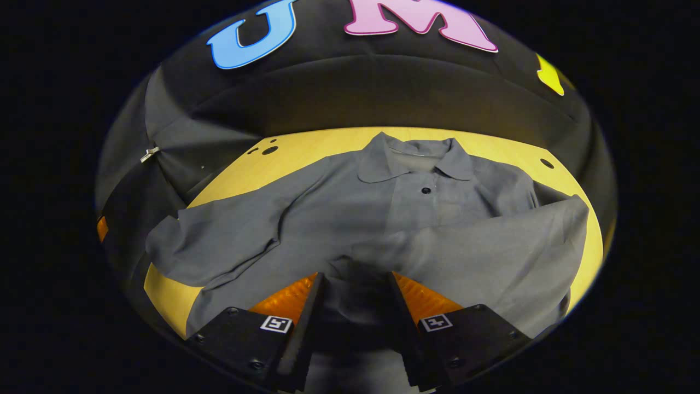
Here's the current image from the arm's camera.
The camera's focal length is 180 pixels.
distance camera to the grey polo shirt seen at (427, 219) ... 20.8 cm
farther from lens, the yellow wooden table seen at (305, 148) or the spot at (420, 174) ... the yellow wooden table seen at (305, 148)
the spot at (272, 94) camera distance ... 39.0 cm
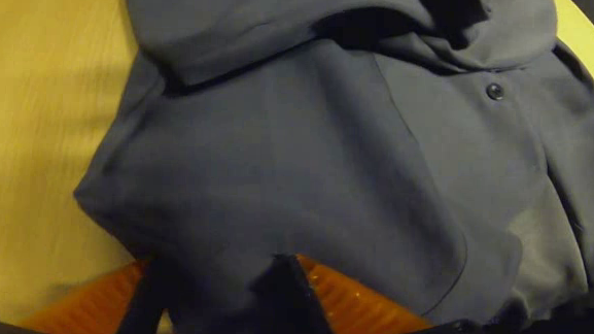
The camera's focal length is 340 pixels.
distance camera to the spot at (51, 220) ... 12.9 cm
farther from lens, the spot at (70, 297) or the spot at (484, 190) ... the spot at (484, 190)
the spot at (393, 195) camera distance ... 15.7 cm
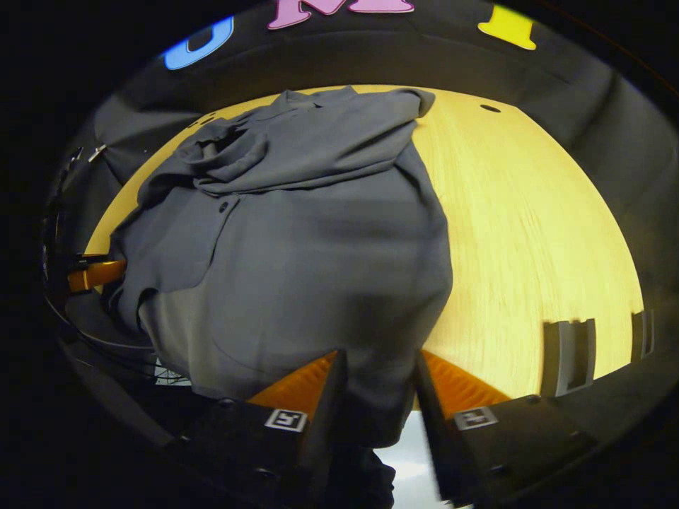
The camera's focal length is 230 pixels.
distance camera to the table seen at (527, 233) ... 16.6 cm
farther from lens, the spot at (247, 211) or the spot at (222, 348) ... the spot at (247, 211)
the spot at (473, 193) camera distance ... 20.3 cm
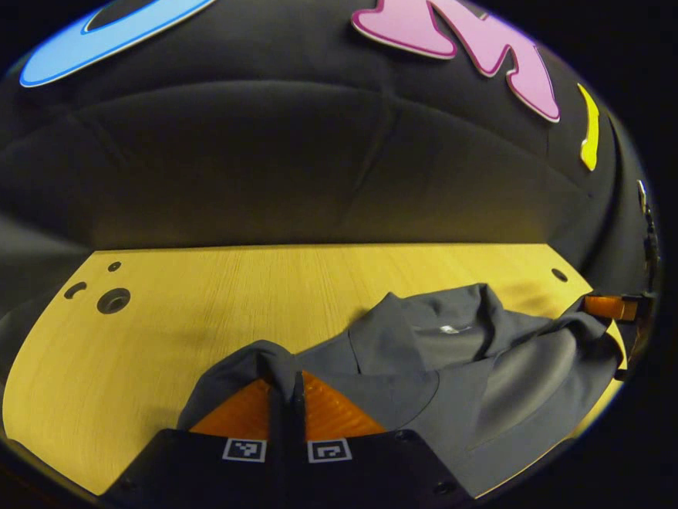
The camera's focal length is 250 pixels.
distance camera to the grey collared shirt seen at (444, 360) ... 22.0 cm
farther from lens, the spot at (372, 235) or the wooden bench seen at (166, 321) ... the spot at (372, 235)
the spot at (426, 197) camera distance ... 32.6 cm
